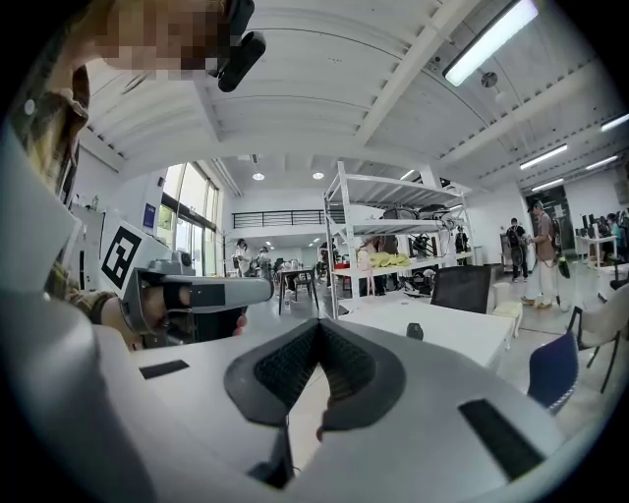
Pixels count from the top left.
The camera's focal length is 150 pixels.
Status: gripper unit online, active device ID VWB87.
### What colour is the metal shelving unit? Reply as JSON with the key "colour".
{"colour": "white"}

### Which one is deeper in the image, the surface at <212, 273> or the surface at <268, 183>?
surface at <268, 183>

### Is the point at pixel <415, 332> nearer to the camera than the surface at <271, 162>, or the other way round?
point at pixel <415, 332>

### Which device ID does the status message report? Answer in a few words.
VWB87

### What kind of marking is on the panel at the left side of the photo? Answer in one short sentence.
It has a black and white square marker, like a fiducial tag.

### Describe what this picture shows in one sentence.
A fisheye view from a gripper shows a bright, high-ceilinged indoor workspace with tables, chairs, a metal shelving unit and several people in the background.

